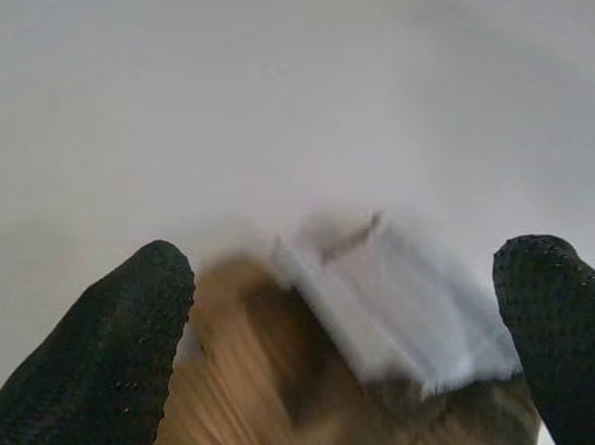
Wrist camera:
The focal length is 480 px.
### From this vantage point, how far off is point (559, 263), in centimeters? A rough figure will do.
approx. 8 cm

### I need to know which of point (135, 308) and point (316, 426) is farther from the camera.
point (316, 426)

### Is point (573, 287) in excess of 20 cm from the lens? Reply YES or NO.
NO

